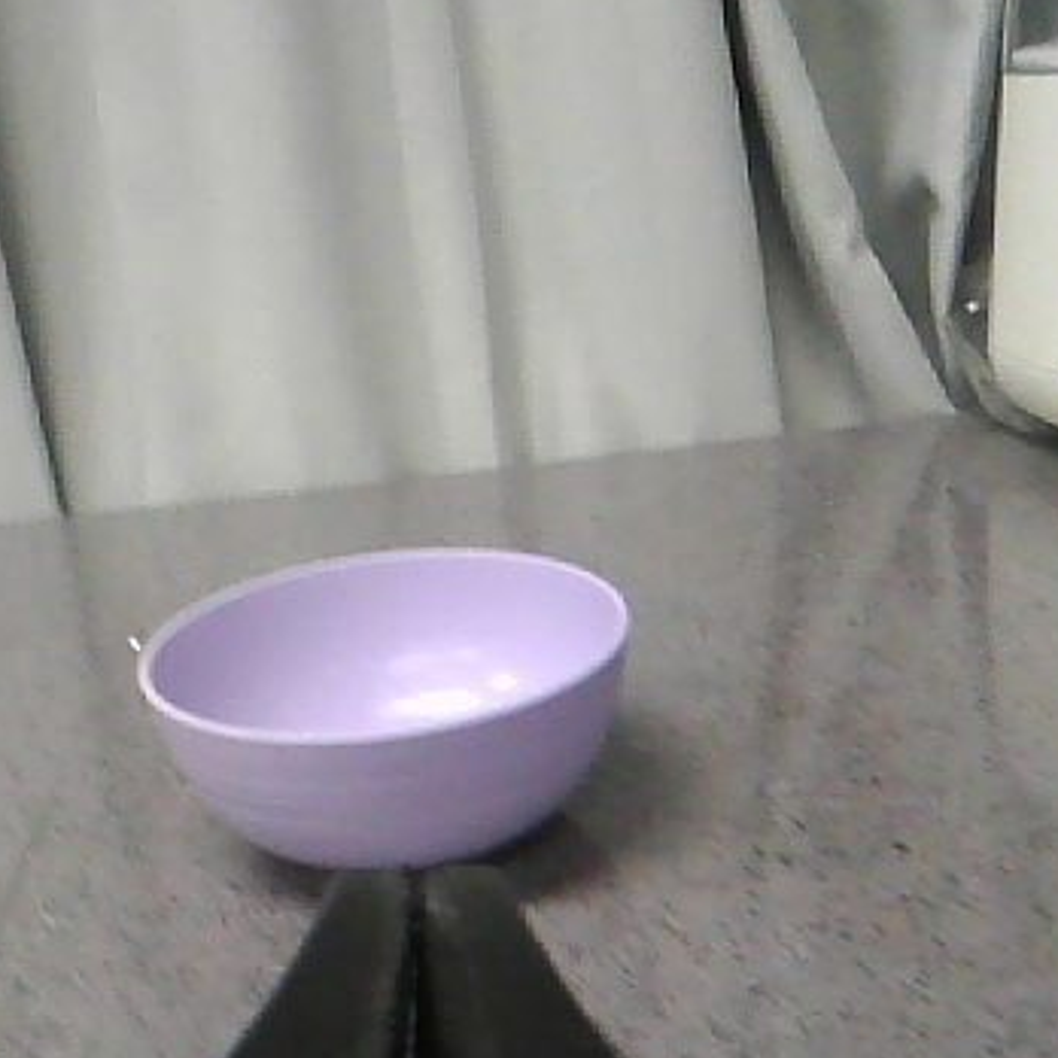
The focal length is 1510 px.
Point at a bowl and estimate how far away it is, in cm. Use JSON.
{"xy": [342, 697], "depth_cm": 46.1}
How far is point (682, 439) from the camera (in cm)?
79.5
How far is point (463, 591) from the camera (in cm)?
46.4
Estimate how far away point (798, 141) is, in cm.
74.7
